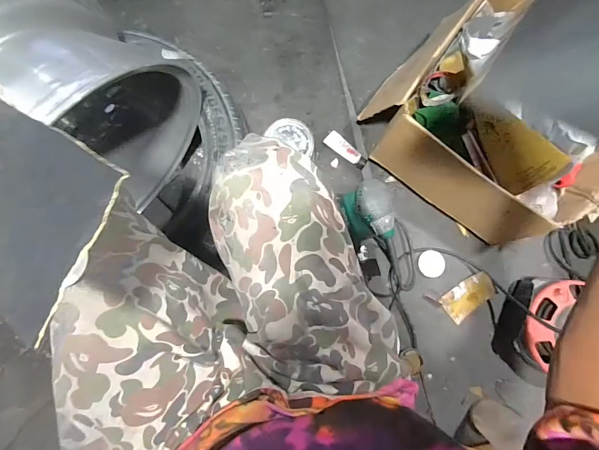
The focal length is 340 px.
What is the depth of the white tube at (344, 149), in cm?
78.5
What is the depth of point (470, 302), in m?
0.747
